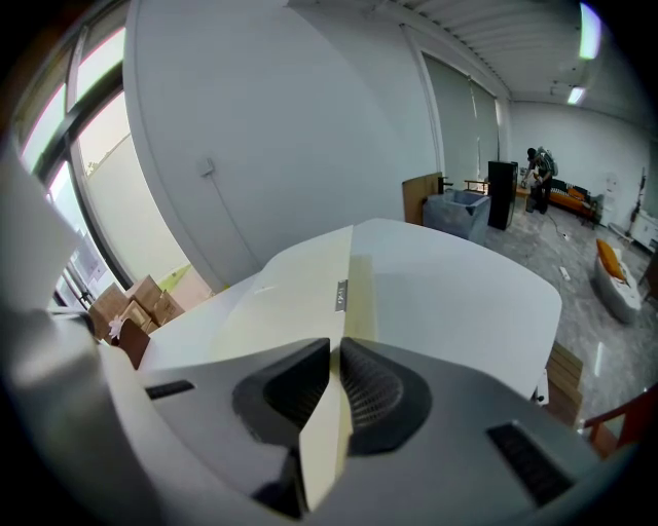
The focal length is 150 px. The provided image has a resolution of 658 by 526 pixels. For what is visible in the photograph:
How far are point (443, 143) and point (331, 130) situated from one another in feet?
5.24

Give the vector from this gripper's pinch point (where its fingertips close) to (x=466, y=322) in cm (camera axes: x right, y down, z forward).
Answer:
(20.7, 3.9, 7.6)

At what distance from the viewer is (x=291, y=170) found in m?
0.84

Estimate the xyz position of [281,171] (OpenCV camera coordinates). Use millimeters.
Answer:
(-313, -542, 824)

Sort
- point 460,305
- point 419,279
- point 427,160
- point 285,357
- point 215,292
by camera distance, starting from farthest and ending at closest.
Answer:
point 427,160 → point 215,292 → point 419,279 → point 460,305 → point 285,357

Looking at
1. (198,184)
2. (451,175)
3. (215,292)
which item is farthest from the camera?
(451,175)

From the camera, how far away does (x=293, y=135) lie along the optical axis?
756 mm

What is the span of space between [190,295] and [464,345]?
6.359 feet

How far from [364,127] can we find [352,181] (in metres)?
0.41

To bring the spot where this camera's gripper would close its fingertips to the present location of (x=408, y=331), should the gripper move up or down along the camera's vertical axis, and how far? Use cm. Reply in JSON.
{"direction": "down", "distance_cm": 5.0}

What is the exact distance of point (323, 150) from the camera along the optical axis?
2.843 feet

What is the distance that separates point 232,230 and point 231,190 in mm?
240

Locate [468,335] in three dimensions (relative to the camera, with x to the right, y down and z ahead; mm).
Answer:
(191, 105, 166)

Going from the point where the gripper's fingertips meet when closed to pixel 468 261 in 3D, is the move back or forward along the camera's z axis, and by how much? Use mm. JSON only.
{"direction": "forward", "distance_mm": 170}

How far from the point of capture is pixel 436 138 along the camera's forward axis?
1147 millimetres

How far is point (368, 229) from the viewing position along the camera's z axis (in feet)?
1.72

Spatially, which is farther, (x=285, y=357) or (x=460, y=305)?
(x=460, y=305)

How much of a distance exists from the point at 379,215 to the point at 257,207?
3.092ft

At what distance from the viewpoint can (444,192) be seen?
1.33m

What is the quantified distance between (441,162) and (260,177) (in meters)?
1.75

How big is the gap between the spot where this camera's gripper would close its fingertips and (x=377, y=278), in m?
0.23

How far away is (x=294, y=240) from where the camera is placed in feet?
3.42

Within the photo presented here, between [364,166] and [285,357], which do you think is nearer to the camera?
[285,357]

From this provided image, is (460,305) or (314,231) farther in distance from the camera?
(314,231)

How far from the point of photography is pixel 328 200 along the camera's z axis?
3.359 ft

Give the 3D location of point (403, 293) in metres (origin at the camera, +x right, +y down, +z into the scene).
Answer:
(0.127, 0.058, 0.265)

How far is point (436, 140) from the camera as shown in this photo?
1159mm
